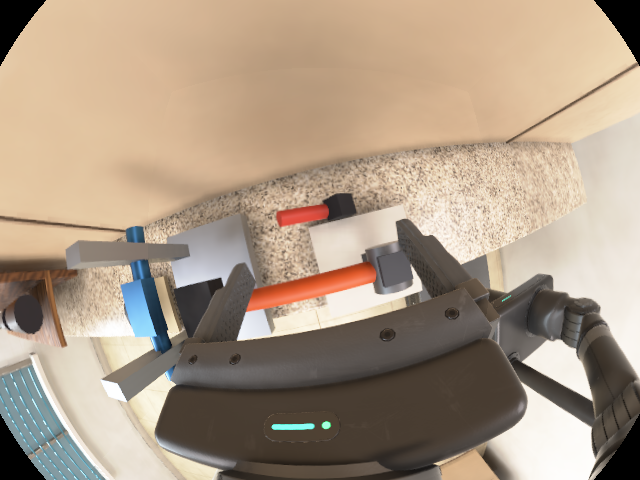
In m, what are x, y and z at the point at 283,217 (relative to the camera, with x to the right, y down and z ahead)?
(-0.042, -0.026, 0.251)

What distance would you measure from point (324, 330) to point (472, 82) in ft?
0.865

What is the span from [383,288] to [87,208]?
0.383m

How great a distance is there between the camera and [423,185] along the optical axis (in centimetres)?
34.0

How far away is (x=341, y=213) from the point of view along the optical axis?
26.3 cm

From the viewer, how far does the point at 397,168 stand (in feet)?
1.119

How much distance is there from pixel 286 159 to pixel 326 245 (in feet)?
0.423

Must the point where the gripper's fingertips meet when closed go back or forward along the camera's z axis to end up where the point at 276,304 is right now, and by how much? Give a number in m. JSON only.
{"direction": "forward", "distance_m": 0.046}

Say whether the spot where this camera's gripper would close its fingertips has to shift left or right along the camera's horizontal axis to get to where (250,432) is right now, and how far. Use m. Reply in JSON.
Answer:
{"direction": "left", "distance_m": 0.018}

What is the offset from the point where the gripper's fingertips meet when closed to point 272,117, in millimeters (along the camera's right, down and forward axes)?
(-44, -122, 22)

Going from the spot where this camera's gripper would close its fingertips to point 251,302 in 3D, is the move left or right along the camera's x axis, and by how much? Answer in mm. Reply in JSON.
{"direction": "left", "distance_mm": 66}

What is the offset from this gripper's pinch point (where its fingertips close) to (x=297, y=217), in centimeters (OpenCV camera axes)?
(-2.7, -3.7, 10.5)

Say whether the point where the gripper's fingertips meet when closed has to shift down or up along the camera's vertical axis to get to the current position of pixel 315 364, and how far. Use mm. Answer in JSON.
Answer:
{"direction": "down", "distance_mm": 25}

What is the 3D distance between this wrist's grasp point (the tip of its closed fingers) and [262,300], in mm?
84

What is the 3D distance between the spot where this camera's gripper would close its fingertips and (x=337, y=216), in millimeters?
123

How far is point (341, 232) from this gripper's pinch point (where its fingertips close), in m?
0.149

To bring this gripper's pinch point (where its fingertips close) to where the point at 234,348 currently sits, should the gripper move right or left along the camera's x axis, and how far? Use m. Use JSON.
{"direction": "left", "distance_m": 0.031}

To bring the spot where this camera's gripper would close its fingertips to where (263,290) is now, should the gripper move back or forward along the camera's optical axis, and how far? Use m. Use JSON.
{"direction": "forward", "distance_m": 0.047}

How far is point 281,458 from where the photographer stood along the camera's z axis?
31mm

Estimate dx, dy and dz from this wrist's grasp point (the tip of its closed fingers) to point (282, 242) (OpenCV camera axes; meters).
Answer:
(-0.059, -0.006, 0.183)
